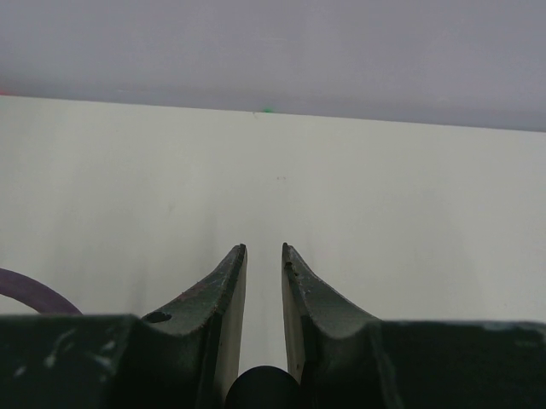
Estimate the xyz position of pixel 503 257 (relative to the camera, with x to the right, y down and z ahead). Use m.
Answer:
(0.198, 0.043, 0.283)

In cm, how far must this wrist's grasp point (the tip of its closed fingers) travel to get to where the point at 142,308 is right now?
13.5

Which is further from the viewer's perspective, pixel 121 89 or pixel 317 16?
pixel 121 89

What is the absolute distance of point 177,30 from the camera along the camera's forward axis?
26.2 cm

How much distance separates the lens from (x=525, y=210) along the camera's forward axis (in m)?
0.31

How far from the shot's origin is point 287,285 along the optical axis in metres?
0.10

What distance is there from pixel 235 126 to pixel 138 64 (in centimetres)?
10.0

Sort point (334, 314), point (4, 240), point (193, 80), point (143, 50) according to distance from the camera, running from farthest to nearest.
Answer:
point (193, 80), point (143, 50), point (4, 240), point (334, 314)

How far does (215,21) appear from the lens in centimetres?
25.5

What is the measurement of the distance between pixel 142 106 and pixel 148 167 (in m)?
0.07

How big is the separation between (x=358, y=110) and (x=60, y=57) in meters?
0.28

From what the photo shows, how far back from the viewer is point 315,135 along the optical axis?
0.32 m

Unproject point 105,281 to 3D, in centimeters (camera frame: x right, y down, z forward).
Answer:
(-12.2, 5.4, 24.1)

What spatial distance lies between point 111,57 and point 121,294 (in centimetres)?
20.1

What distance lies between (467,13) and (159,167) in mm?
269

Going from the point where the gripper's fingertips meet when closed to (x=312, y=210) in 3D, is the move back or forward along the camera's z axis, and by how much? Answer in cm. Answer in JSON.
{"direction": "forward", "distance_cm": 13.4}

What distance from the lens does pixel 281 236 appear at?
0.27m

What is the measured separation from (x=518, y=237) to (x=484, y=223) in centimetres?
3.2

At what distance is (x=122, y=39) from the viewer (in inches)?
10.60

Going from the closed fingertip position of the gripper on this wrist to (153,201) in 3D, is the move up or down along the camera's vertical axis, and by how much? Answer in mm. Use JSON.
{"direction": "up", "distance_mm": 25}

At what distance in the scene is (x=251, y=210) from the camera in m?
0.28

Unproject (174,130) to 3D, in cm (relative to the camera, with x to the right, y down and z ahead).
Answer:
(-8.9, -7.0, 30.3)

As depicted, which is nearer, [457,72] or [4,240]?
[4,240]

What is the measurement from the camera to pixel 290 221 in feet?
0.91

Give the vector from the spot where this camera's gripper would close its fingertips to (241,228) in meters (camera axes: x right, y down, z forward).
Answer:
(-0.021, -0.003, 0.121)

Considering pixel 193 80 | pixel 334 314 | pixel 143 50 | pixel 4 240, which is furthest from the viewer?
pixel 193 80

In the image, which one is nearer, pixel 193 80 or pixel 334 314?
pixel 334 314
